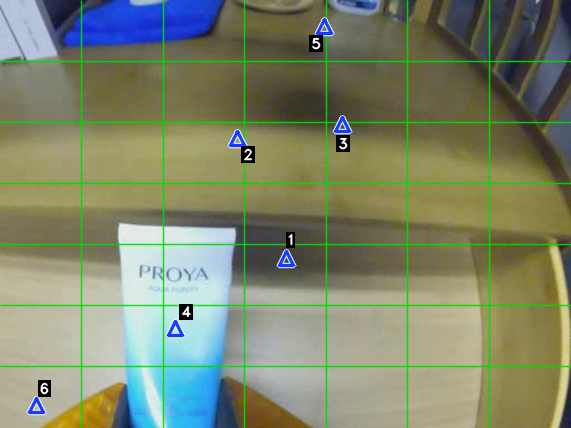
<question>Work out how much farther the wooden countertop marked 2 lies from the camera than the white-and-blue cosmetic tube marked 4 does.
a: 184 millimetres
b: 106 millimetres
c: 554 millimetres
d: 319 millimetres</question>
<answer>b</answer>
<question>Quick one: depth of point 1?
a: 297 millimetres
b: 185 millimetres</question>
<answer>a</answer>
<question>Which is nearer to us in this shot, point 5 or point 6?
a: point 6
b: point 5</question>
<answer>a</answer>
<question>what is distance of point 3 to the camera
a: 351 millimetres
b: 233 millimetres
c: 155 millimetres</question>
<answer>b</answer>
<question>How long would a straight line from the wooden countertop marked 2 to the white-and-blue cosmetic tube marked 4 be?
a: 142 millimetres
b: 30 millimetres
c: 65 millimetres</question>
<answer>a</answer>
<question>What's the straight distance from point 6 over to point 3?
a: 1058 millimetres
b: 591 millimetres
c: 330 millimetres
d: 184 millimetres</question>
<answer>c</answer>
